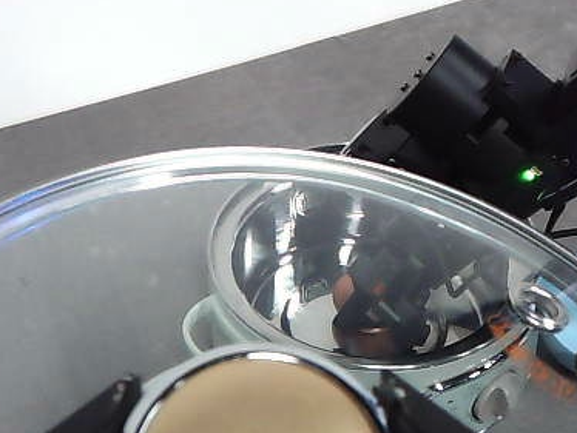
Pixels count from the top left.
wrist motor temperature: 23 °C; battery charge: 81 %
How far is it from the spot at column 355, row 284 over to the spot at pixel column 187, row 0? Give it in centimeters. 76.5 cm
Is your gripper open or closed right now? It looks closed on the knob at the bottom of the view.
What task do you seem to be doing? Handling a cooking pot's glass lid
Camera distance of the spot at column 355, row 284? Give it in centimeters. 21.0 cm
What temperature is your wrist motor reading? My wrist motor is reading 23 °C.
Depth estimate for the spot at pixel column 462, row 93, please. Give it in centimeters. 38.0 cm
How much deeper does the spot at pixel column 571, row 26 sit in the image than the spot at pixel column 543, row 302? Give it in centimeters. 80.3 cm
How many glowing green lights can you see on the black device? There is one glowing green light.
